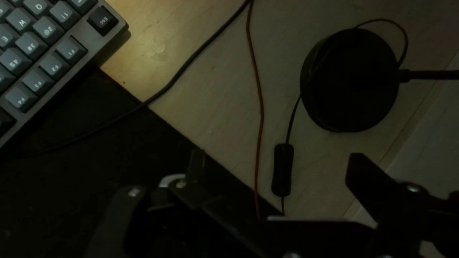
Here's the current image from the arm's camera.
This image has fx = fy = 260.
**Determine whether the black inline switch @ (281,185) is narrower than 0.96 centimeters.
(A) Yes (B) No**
(B) No

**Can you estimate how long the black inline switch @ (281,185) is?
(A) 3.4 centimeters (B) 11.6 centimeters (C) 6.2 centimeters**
(C) 6.2 centimeters

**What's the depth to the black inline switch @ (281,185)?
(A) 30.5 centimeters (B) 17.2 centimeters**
(A) 30.5 centimeters

